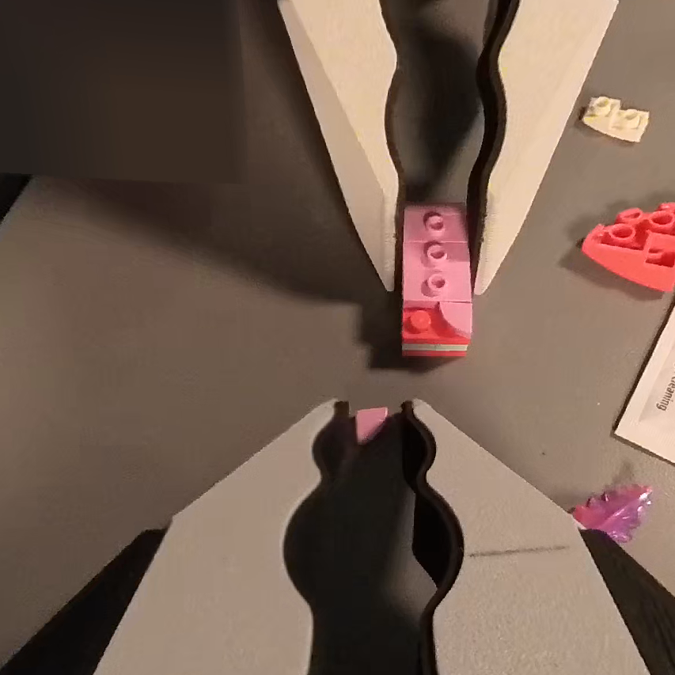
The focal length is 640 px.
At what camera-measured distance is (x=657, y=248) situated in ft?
0.550

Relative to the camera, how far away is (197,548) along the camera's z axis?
0.090 metres

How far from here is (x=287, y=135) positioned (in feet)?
0.651

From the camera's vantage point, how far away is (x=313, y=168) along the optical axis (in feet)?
0.632

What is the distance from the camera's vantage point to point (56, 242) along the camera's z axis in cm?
18.5

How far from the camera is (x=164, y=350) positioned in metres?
0.168
